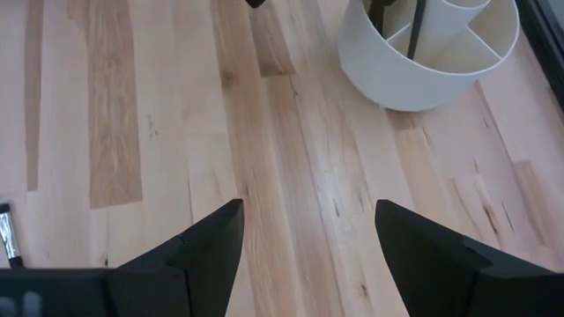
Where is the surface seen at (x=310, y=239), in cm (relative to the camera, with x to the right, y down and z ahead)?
(2.6, 7.5, 26.6)

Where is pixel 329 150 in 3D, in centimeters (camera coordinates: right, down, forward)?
(4.8, -1.0, 29.3)

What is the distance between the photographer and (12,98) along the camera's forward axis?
10.75 inches

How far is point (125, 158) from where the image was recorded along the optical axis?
269 millimetres

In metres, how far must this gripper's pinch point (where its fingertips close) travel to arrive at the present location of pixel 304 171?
0.175

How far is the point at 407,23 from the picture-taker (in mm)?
245

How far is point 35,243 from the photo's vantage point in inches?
9.46

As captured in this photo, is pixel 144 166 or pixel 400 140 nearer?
pixel 144 166

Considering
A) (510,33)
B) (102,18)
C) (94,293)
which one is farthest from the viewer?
(102,18)

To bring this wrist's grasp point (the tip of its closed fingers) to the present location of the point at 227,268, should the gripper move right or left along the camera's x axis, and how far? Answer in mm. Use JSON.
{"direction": "left", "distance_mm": 27}

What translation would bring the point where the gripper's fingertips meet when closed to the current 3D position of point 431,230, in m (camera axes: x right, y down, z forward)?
(0.030, 0.001, -0.033)

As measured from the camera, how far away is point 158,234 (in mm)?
253

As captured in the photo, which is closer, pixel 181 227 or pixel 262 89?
pixel 181 227

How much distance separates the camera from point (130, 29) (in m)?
0.308

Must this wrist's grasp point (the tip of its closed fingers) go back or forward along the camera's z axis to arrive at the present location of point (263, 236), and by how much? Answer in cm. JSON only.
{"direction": "forward", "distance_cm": 15.3}

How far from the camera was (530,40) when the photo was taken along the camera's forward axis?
0.363 meters

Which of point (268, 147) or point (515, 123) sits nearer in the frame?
point (268, 147)

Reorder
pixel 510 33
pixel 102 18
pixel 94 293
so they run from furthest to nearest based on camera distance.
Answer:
pixel 102 18, pixel 510 33, pixel 94 293

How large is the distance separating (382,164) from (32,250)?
13.00 inches

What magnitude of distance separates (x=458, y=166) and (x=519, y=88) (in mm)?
142

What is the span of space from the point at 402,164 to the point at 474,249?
0.809ft

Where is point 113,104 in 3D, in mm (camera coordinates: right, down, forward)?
(-170, -55, 282)

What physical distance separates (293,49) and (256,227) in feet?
0.659

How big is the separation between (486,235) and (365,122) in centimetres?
16.8

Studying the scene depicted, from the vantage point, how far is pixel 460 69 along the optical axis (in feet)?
0.837

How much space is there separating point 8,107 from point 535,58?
0.597 meters

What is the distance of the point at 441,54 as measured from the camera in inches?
9.83
